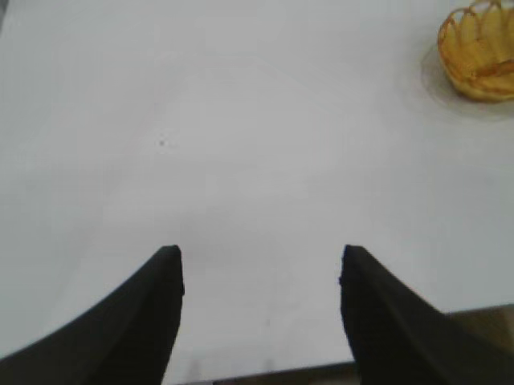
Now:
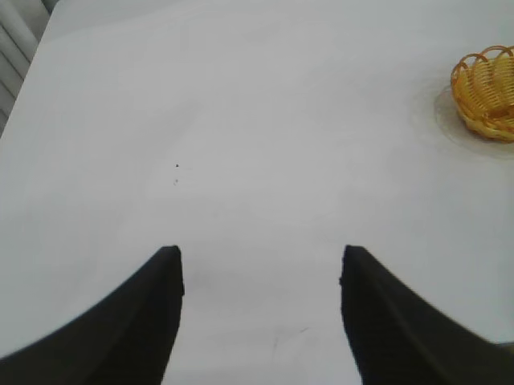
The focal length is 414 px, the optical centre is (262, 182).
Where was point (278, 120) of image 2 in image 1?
[264, 87]
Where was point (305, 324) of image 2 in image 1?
[298, 291]
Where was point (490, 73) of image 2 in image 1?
[478, 29]
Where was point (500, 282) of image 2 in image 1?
[484, 242]
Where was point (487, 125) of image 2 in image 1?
[475, 86]
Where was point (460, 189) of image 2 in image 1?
[447, 152]
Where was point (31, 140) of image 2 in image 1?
[11, 117]
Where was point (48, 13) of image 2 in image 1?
out of view
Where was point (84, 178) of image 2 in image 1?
[69, 154]
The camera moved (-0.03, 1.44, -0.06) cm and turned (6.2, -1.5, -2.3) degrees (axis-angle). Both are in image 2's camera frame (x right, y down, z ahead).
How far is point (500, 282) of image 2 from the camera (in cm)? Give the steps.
Match in image 1: (484, 242)
Lens distortion: small
Corrected for the turn = (484, 242) rotated by (-6.2, 1.5, 2.3) degrees = (500, 299)
Parallax in y = 299 - 282 = 17 px
Pixels from centre = 299 - 182 = 117 px
Depth = (focal length * move down - pixels from centre * move ahead) / parallax = (414 * 1.44 - 117 * (-0.06)) / 17 = (596.16 - (-7.02)) / 17 = 603.18 / 17 = 35.5 cm
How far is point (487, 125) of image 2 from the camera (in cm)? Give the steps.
Match in image 1: (475, 86)
Lens distortion: small
Corrected for the turn = (475, 86) rotated by (-6.2, 1.5, 2.3) degrees = (488, 140)
Parallax in y = 140 - 125 = 15 px
Pixels from centre = 140 - 182 = -42 px
Depth = (focal length * move down - pixels from centre * move ahead) / parallax = (414 * 1.44 - (-42) * (-0.06)) / 15 = (596.16 - 2.52) / 15 = 593.64 / 15 = 39.6 cm
